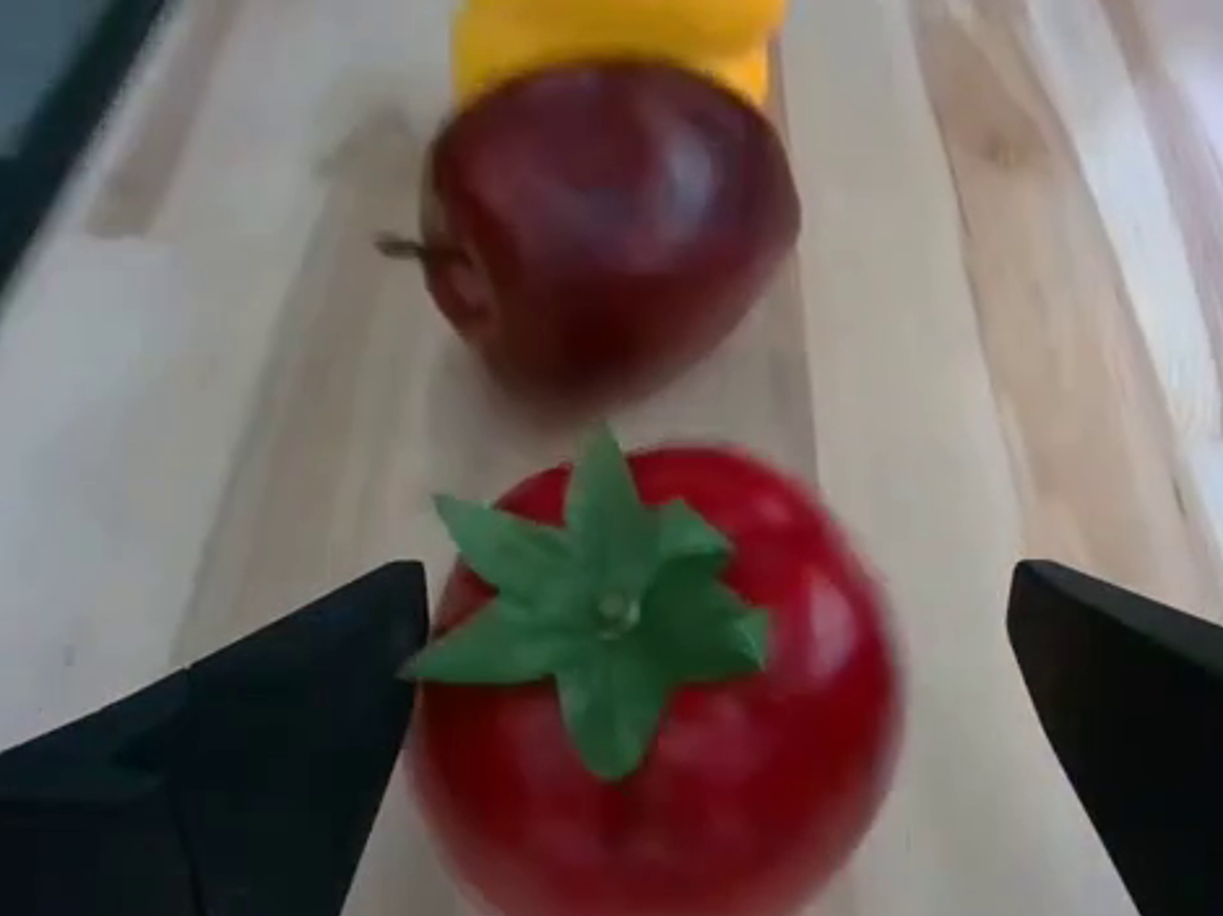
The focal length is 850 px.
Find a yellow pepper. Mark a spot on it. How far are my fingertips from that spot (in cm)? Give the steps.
Where the fingertips would meet: pixel (738, 606), depth ≈ 10.9 cm
Yellow pepper: pixel (729, 48), depth ≈ 19.5 cm
Forward = object depth - fingertip depth = 19.5 - 10.9 = 8.6 cm
Right of the fingertips ≈ 0.7 cm
Down from the fingertips ≈ -11.4 cm
Straight-line distance = sqrt(forward^2 + right^2 + down^2) = sqrt(8.6^2 + 0.7^2 + (-11.4)^2) = 14.3 cm
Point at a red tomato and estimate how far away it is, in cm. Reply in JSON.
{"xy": [696, 849], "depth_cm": 9.0}
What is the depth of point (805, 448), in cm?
18.8
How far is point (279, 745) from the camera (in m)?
0.072
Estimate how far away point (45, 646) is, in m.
0.153
